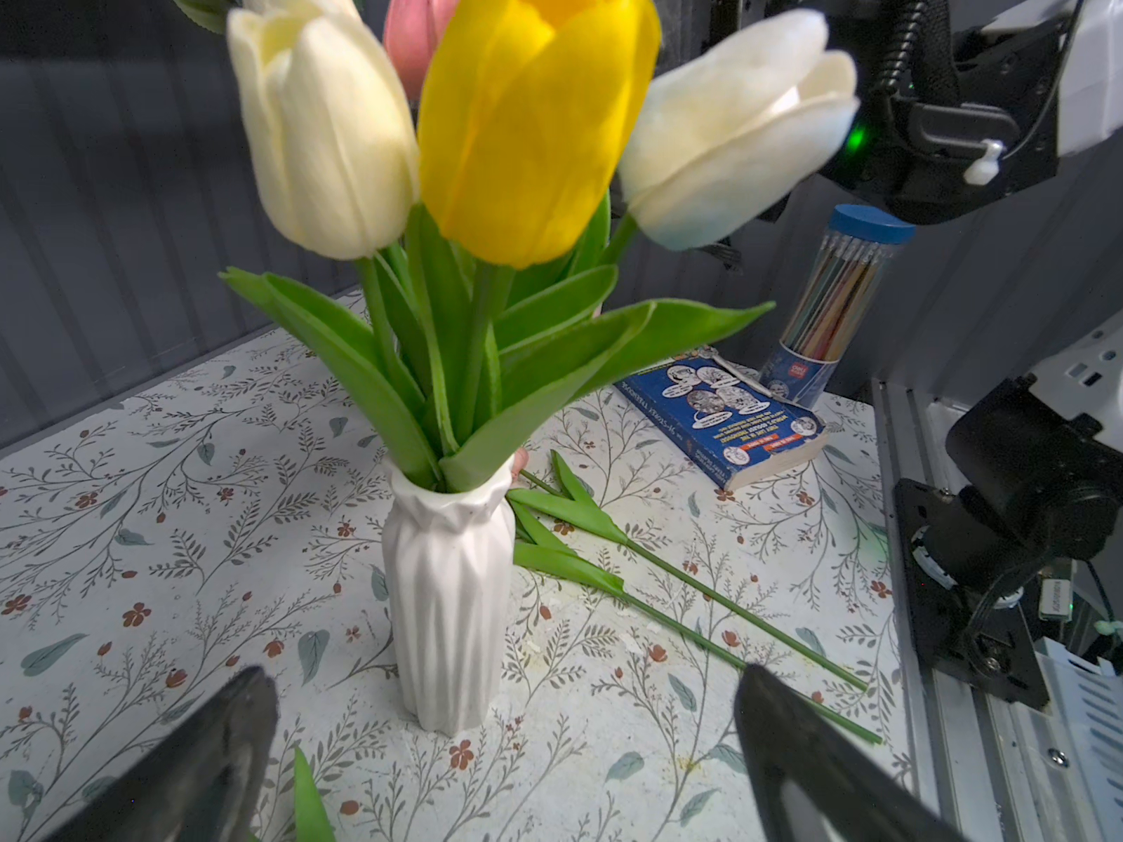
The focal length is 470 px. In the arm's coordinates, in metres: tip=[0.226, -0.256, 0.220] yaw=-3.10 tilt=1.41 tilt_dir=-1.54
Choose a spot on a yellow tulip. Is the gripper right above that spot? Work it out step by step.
Yellow tulip: at (540, 74)
Where the gripper would land: below the image
Gap right in the image ≈ 0.001 m
Gap up in the image ≈ 0.027 m
Image right, in the arm's axes = (cos(yaw), sin(yaw)) = (cos(-3.10), sin(-3.10)) = (-0.999, -0.042)
Image up, in the arm's axes = (-sin(yaw), cos(yaw)) = (0.042, -0.999)
Move = gap right * image right + gap up * image up = 0.001 * (-0.999, -0.042) + 0.027 * (0.042, -0.999) = (0.000, -0.027) m
Target = tip + move = (0.226, -0.256) + (0.000, -0.027) = (0.226, -0.283) m
Distance to move = sqrt(0.000^2 + (-0.027)^2) = 0.027 m
Lined up (within 0.02 m)? 0.027 >= 0.02, so no
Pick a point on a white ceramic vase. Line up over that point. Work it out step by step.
White ceramic vase: at (446, 533)
Where the gripper would land: below the image
Gap right in the image ≈ -0.019 m
Gap up in the image ≈ 0.077 m
Image right, in the arm's axes = (cos(yaw), sin(yaw)) = (cos(-3.10), sin(-3.10)) = (-0.999, -0.042)
Image up, in the arm's axes = (-sin(yaw), cos(yaw)) = (0.042, -0.999)
Move = gap right * image right + gap up * image up = -0.019 * (-0.999, -0.042) + 0.077 * (0.042, -0.999) = (0.022, -0.076) m
Target = tip + move = (0.226, -0.256) + (0.022, -0.076) = (0.248, -0.332) m
Distance to move = sqrt(0.022^2 + (-0.076)^2) = 0.079 m
Lined up already (within 0.02 m)? 0.079 >= 0.02, so no
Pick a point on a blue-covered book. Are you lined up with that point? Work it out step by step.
Blue-covered book: at (746, 433)
Where the gripper would land: below the image
Gap right in the image ≈ 0.252 m
Gap up in the image ≈ 0.324 m
Image right, in the arm's axes = (cos(yaw), sin(yaw)) = (cos(-3.10), sin(-3.10)) = (-0.999, -0.042)
Image up, in the arm's axes = (-sin(yaw), cos(yaw)) = (0.042, -0.999)
Move = gap right * image right + gap up * image up = 0.252 * (-0.999, -0.042) + 0.324 * (0.042, -0.999) = (-0.238, -0.334) m
Target = tip + move = (0.226, -0.256) + (-0.238, -0.334) = (-0.012, -0.590) m
Distance to move = sqrt((-0.238)^2 + (-0.334)^2) = 0.410 m
Lined up (within 0.02 m)? 0.410 >= 0.02, so no
